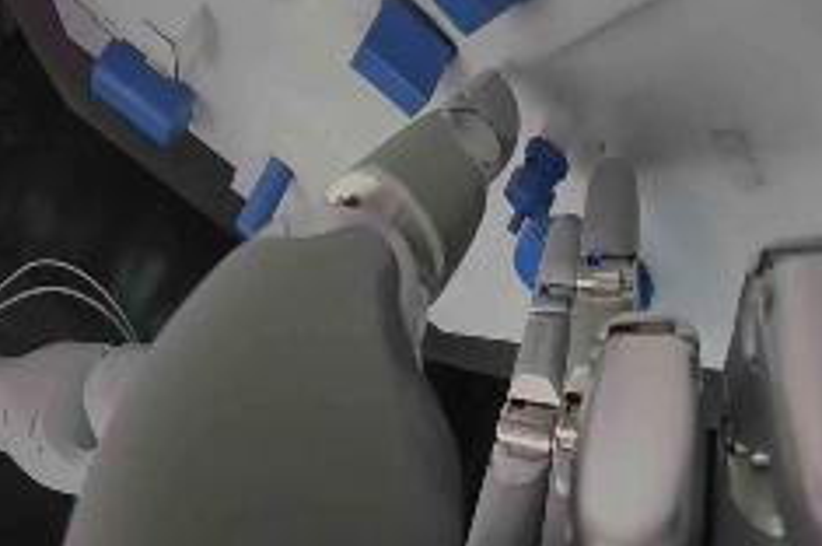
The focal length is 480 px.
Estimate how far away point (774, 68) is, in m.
0.084
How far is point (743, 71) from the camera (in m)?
0.089
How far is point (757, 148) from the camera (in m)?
0.103
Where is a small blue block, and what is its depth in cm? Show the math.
Pixel: (404, 54)
Endpoints: (373, 29), (440, 80)
Size in the image = sqrt((440 - 373)^2 + (80 - 29)^2) = 84 px
True size: about 2.0 cm
Distance from the camera = focal length * true size / size in the image = 480 * 2.0 / 84 = 11.4 cm
